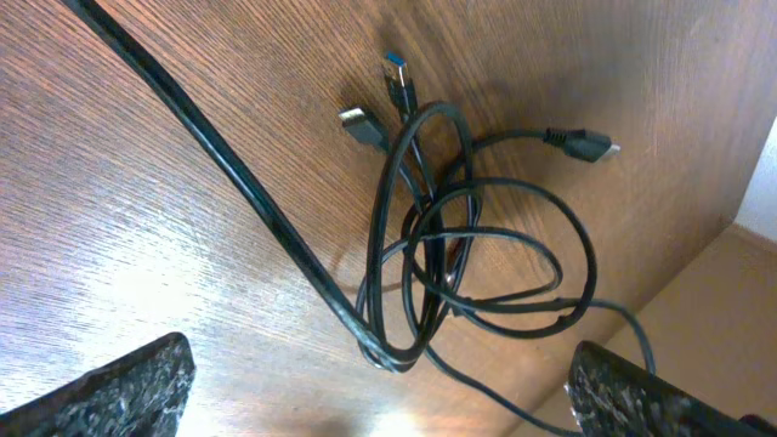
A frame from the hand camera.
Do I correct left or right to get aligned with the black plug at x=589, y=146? right
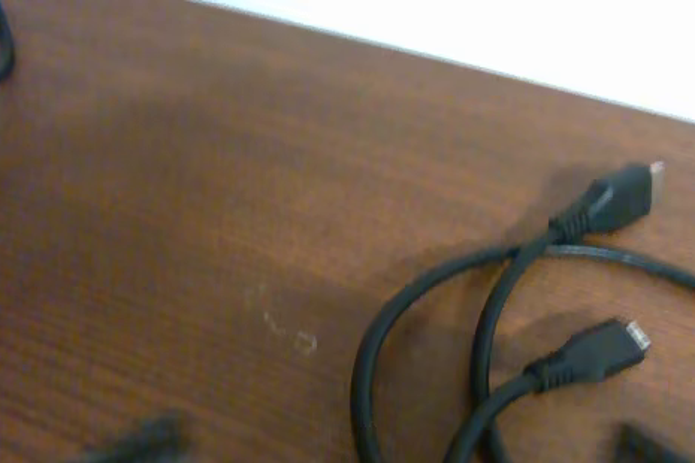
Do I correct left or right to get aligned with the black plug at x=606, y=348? right
